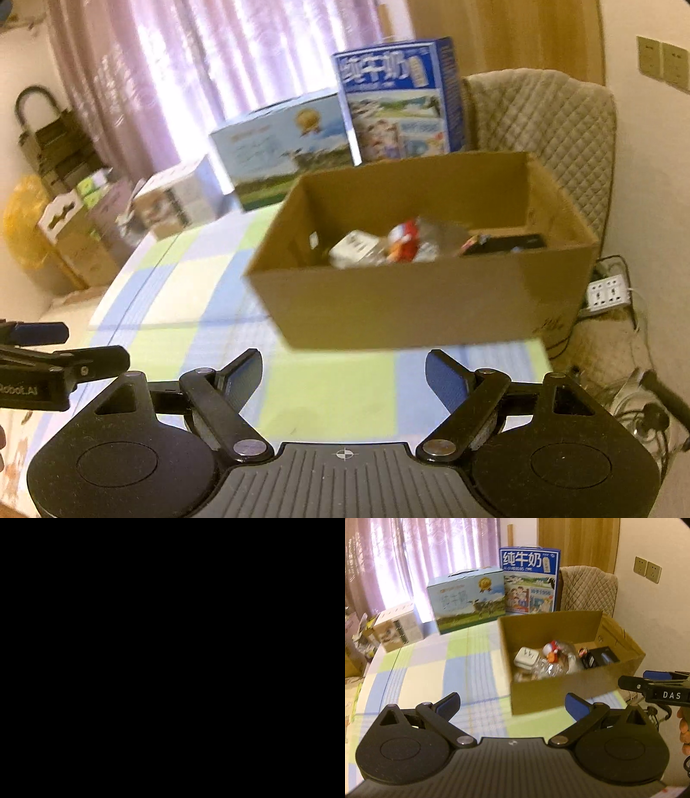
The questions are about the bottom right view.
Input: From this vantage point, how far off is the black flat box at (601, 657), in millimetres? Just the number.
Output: 403
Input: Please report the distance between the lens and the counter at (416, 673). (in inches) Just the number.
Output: 17.0
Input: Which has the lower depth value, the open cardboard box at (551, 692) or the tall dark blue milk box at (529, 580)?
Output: open cardboard box
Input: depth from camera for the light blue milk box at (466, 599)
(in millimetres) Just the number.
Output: 521
